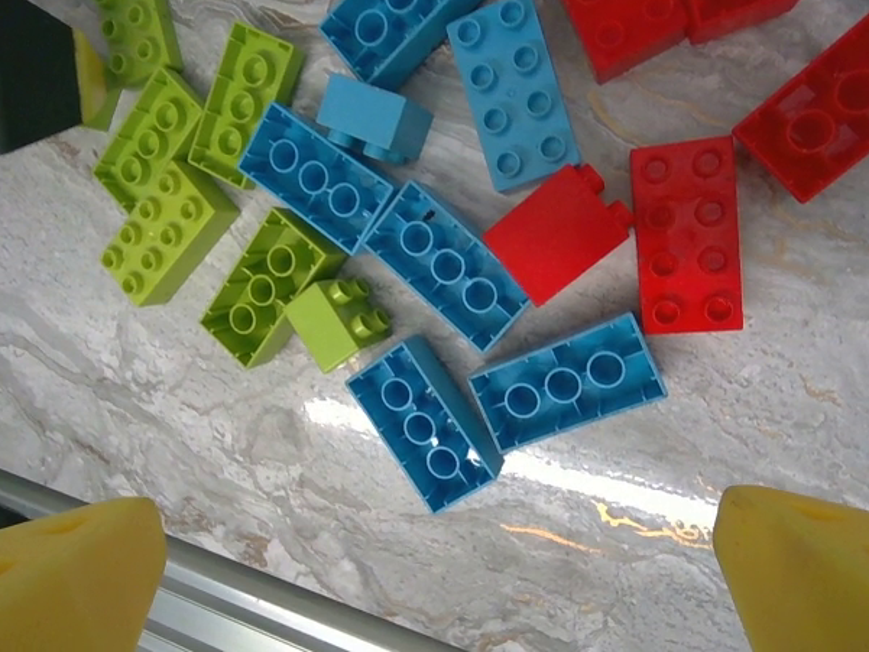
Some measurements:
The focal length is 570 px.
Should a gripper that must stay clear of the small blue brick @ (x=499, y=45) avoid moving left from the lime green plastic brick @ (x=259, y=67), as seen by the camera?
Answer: no
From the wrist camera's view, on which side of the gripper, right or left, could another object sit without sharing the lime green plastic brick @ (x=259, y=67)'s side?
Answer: right
